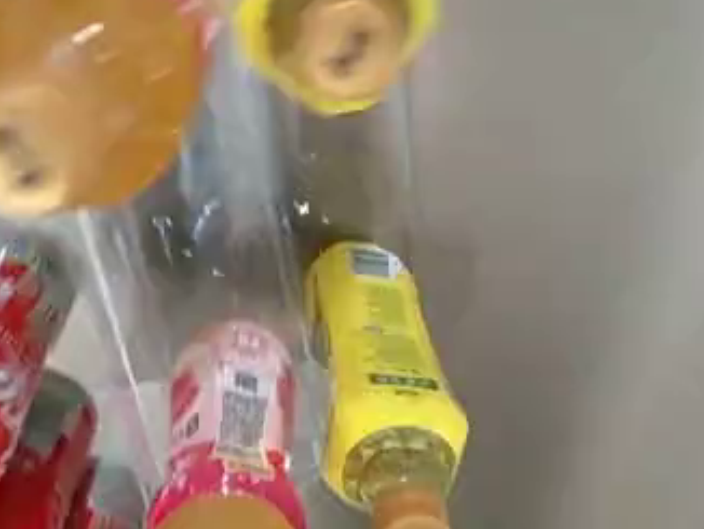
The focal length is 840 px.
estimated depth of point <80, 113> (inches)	7.3
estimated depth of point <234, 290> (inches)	20.6
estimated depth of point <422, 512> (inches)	12.9
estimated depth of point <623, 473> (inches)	24.1
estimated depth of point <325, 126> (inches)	19.0
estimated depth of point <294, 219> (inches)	19.9
